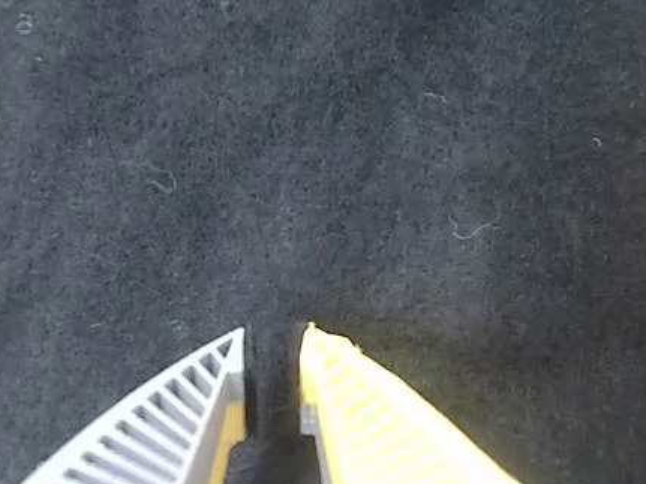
[request] Depth order question: does pixel <257, 462> come after pixel <128, 414> going away from the camera? Answer yes or no.
[reply] Yes.
[request] Estimate the true distance between the bare black cloth at <273, 105> and pixel <576, 110>.
[reply] 2.5 inches.
[request] How far from the camera would you say the bare black cloth at <273, 105> is?
[reply] 5.8 inches.
[request] Estimate the distance that separates pixel <457, 72> and pixel <284, 5>.
[reply] 1.6 inches.
[request] Estimate the camera's range to pixel <457, 72>.
[reply] 5.8 inches.
